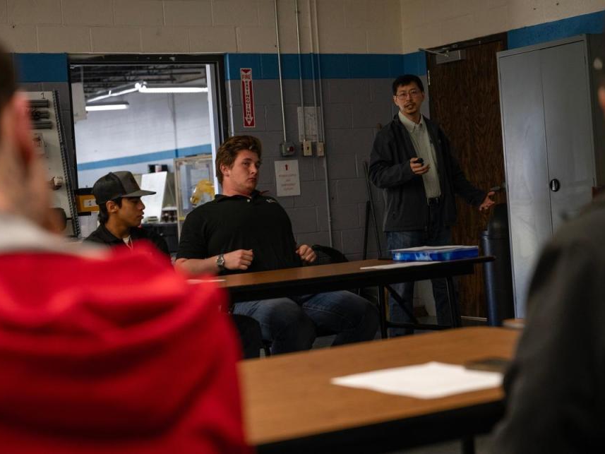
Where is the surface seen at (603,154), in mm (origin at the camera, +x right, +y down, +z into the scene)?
(1847, -441, 5562)

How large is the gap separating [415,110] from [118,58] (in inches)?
89.6

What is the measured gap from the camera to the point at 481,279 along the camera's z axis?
6812mm

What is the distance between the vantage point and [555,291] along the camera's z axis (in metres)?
1.01

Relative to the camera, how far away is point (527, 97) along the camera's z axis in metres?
5.94

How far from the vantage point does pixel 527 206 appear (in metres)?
5.99

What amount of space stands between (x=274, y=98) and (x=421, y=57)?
48.5 inches

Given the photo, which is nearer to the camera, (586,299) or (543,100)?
(586,299)

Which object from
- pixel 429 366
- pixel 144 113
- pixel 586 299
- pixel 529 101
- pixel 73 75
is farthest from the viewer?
pixel 144 113

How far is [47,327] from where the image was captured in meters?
0.76

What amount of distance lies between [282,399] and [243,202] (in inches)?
106

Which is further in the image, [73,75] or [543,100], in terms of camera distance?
[73,75]

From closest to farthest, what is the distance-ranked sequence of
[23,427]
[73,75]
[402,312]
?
[23,427]
[402,312]
[73,75]

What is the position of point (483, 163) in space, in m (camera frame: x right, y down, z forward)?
(1.35, -0.47, 6.75)

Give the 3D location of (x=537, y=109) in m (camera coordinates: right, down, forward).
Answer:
(1.52, -0.76, 5.88)

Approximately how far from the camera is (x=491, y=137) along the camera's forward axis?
262 inches

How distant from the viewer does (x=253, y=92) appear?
6.85m

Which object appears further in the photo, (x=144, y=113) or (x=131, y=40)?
(x=144, y=113)

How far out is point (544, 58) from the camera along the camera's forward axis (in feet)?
19.1

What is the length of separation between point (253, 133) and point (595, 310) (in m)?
5.96

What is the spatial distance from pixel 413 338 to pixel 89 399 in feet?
4.33

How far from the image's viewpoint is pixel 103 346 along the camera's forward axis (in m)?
0.77

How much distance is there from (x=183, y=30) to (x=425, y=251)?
3.46 m
